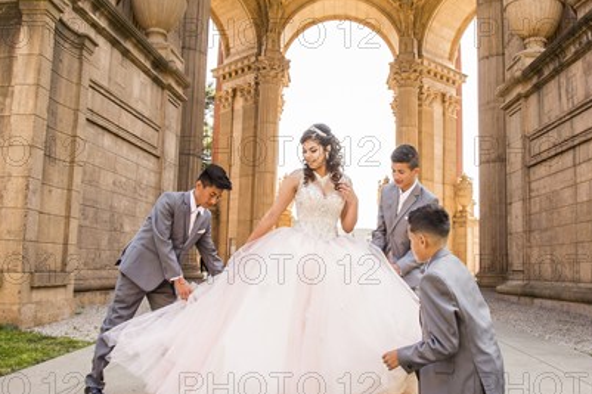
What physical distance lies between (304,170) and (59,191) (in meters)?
5.15

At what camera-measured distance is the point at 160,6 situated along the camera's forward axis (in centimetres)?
1294

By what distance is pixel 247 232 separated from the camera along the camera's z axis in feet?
95.5

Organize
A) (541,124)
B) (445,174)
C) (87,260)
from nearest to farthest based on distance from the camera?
1. (87,260)
2. (541,124)
3. (445,174)

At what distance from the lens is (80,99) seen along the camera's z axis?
8713 mm

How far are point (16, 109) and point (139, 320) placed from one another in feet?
14.6

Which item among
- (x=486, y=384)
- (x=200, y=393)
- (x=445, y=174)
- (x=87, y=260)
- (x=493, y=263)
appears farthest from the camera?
(x=445, y=174)

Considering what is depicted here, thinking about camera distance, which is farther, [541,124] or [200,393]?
[541,124]

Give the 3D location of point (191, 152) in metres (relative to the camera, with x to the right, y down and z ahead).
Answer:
(-2.83, -1.20, 16.65)

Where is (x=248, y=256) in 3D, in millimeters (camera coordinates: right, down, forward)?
(-309, 389, 4037)

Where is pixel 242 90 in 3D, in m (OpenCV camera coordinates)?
(-2.75, -5.54, 31.83)

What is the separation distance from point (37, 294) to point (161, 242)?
398 cm

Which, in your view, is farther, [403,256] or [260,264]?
[403,256]

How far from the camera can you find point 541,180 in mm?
12167

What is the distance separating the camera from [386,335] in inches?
140

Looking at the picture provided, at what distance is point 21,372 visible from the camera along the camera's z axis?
502cm

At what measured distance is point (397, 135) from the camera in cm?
3065

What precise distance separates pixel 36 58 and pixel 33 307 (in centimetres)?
303

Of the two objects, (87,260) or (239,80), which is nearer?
(87,260)

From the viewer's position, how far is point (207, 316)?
12.5 ft

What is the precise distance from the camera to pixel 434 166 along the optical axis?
3025 cm

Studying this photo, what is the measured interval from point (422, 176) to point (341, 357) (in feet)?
89.0

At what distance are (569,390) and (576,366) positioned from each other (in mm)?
1047
